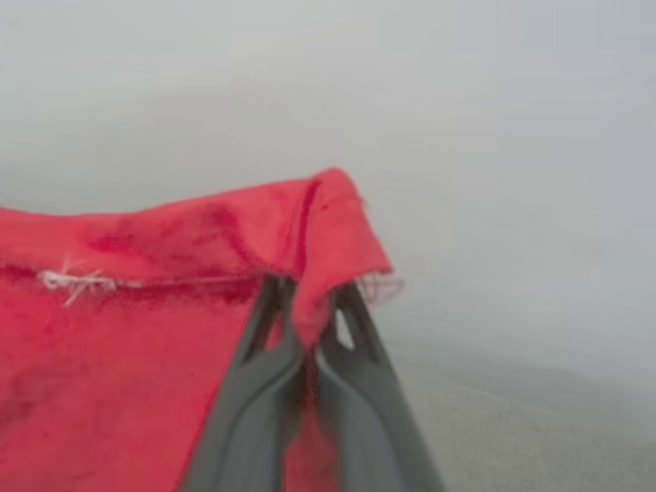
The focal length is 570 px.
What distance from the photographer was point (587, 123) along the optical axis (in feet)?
1.618

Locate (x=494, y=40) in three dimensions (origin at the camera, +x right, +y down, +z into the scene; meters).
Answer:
(0.138, -0.171, 0.475)

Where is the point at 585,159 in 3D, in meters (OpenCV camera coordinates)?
(0.228, -0.077, 0.512)

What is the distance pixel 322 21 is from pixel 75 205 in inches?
16.32

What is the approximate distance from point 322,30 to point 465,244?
0.846 feet

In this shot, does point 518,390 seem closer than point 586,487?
No

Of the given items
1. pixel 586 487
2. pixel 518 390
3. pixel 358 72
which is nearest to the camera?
pixel 586 487

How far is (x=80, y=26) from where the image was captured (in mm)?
570

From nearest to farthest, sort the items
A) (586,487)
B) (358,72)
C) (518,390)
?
(586,487), (358,72), (518,390)

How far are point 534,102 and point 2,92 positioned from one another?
58.6cm

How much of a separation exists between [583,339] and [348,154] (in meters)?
0.325

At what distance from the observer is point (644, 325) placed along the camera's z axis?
0.595 m

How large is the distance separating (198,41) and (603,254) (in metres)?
0.445

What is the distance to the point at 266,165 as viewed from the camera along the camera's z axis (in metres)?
0.604

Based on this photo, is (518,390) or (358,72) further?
(518,390)

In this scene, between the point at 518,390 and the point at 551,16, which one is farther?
the point at 518,390

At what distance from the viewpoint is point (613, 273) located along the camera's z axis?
22.46 inches

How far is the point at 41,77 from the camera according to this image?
620 millimetres

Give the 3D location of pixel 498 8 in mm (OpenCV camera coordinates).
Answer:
(137, -191, 460)

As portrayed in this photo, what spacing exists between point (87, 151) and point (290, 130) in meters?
0.264

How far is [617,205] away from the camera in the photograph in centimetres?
52.8

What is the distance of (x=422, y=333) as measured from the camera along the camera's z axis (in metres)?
0.682

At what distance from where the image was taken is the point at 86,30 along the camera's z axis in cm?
57.1
